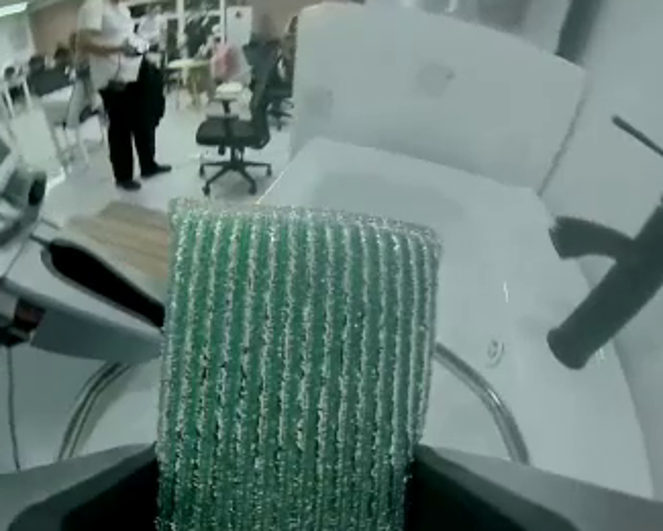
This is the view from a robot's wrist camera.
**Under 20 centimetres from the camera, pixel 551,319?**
No.

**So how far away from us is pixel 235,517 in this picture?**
Somewhere near 5.9 centimetres.

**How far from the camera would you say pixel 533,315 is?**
The depth is 29.7 centimetres.

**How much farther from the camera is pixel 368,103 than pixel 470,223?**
Close to 11.1 centimetres.

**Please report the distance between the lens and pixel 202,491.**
Approximately 5.9 centimetres.

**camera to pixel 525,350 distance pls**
Roughly 26.4 centimetres.

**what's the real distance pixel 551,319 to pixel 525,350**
It's about 6.1 centimetres.

